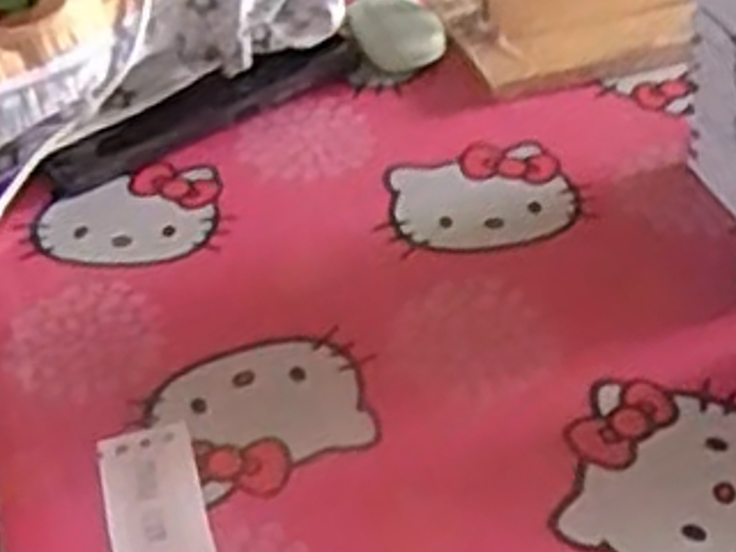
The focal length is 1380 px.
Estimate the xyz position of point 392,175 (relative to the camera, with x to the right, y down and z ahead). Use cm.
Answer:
(1.1, -4.4, 61.0)

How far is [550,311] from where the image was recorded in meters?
0.534

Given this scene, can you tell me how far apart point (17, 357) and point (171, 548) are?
0.124 metres

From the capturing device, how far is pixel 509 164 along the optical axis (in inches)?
23.96

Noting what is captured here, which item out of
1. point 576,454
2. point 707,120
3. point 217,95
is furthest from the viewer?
point 217,95

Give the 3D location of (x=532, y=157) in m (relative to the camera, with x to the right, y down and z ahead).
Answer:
(0.073, -0.053, 0.613)

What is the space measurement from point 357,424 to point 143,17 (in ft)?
0.816

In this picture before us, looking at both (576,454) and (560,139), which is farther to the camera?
(560,139)

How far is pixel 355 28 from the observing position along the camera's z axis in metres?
0.687

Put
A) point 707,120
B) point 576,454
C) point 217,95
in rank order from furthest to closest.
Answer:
1. point 217,95
2. point 707,120
3. point 576,454

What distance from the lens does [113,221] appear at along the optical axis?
59.8 cm

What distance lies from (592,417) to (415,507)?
74 millimetres

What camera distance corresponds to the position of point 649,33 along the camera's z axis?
0.672 meters

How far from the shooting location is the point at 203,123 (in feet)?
2.113

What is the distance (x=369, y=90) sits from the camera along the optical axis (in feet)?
2.190

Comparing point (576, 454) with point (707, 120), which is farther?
point (707, 120)

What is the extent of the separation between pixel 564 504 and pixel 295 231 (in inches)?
7.48

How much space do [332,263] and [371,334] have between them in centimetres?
5.1

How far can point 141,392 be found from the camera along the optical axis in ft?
1.693

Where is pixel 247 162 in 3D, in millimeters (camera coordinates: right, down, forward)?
(-55, -52, 628)

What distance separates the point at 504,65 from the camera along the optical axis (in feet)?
2.182

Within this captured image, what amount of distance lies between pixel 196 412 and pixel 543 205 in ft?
0.581

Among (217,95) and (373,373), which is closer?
(373,373)
